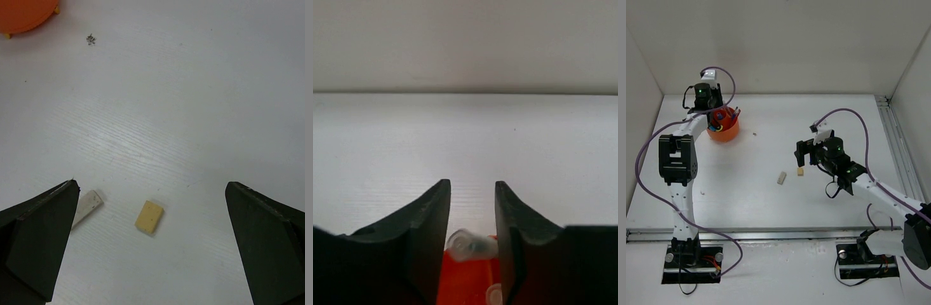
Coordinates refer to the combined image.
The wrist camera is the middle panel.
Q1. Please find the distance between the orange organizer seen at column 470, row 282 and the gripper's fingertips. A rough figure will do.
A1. Distance from the claw tips to the orange organizer seen at column 470, row 282 is estimated at 11 centimeters.

